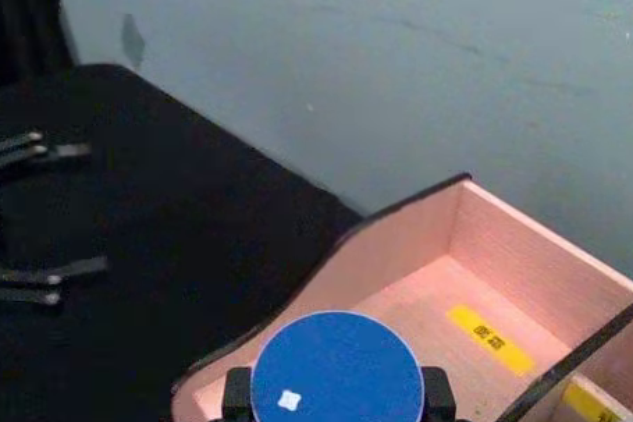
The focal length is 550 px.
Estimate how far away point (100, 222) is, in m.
0.49
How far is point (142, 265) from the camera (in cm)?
44.6
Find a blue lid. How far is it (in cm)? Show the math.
Position in the image: (337, 380)
Opposite edges: (252, 392), (423, 392)
Size in the image = 423 − 252 = 171 px
Actual size ≈ 4.5 cm
Depth = focal length × actual size ÷ size in the image = 550 × 4.5 ÷ 171 = 14.5 cm
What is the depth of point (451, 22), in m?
0.35
